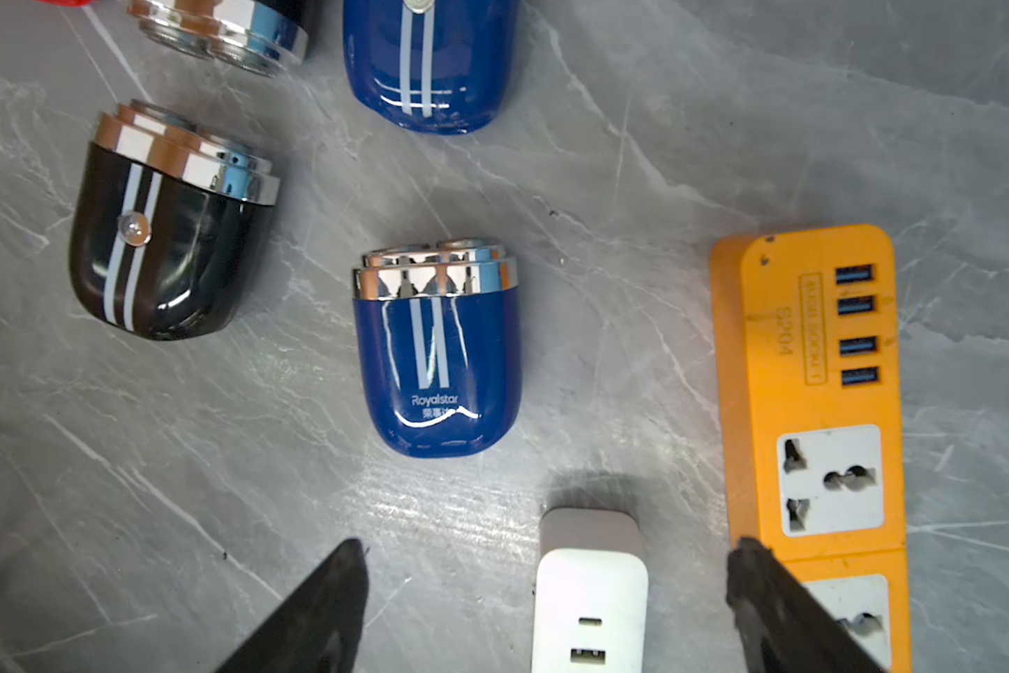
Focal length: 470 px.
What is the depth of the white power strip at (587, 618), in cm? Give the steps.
Real span ≈ 3.9 cm
Edge pixels: (535, 616), (645, 622)
Span in pixels = √((645 - 535)² + (622 - 616)²) = 110 px
Depth = focal length × real span / span in pixels = 470 × 3.9 / 110 = 16.7 cm
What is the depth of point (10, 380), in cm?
19.1
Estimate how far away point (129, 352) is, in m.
0.189
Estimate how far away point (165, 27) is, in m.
0.151
